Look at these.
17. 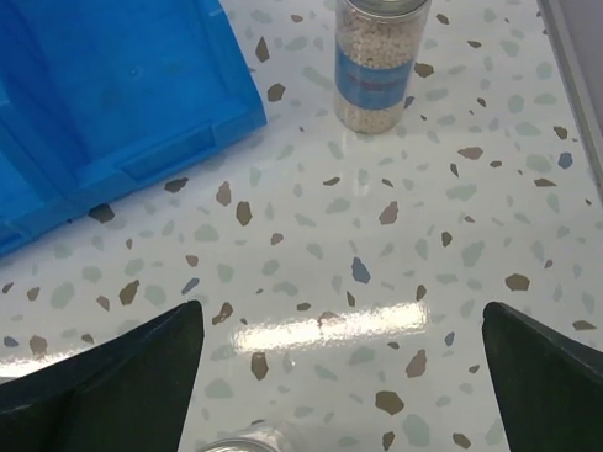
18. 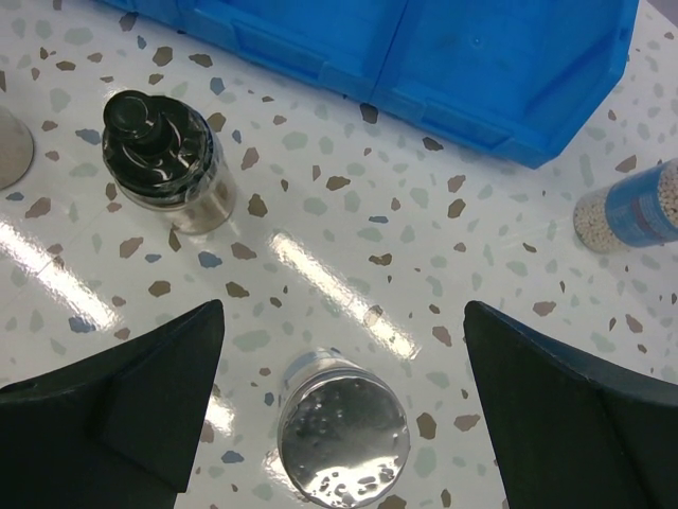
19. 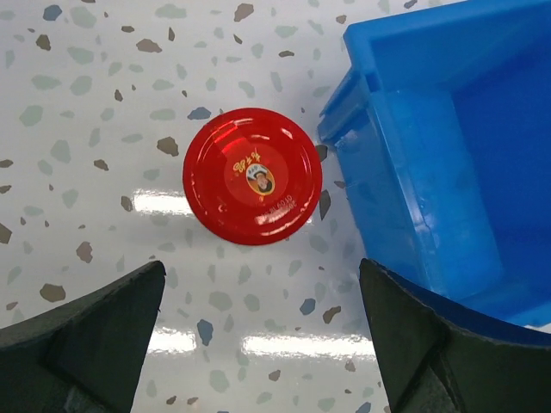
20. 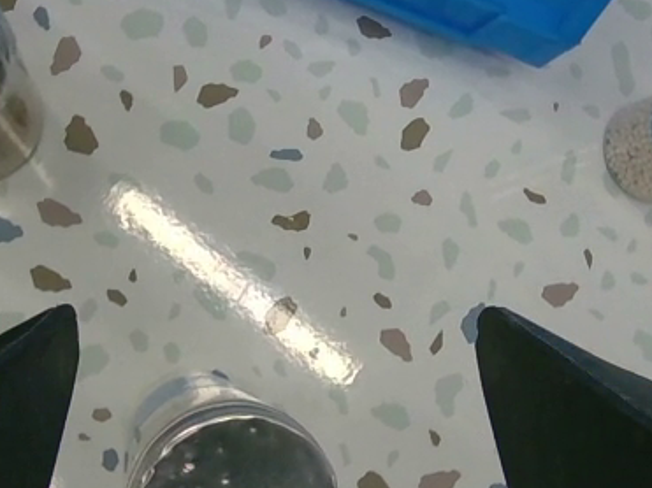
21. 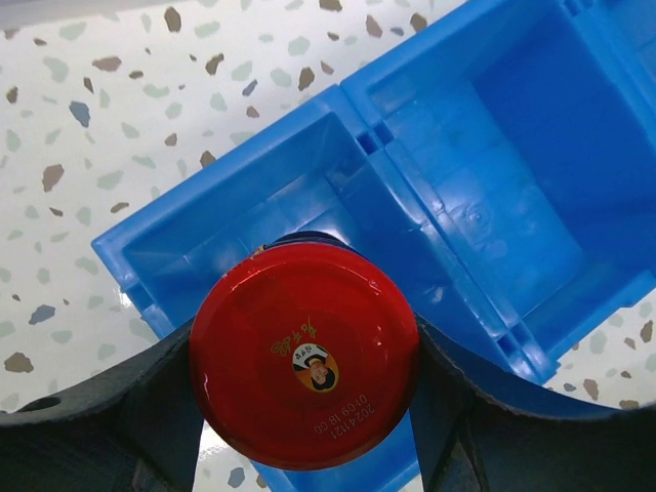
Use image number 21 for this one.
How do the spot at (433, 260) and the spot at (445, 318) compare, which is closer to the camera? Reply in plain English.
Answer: That's the spot at (433, 260).
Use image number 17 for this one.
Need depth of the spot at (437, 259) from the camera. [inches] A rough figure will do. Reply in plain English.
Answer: It's 15 in away.
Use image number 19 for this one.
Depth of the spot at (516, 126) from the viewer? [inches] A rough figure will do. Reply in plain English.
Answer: Roughly 10 in from the viewpoint.
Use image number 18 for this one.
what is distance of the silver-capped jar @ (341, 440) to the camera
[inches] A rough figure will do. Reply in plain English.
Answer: Roughly 7 in from the viewpoint.
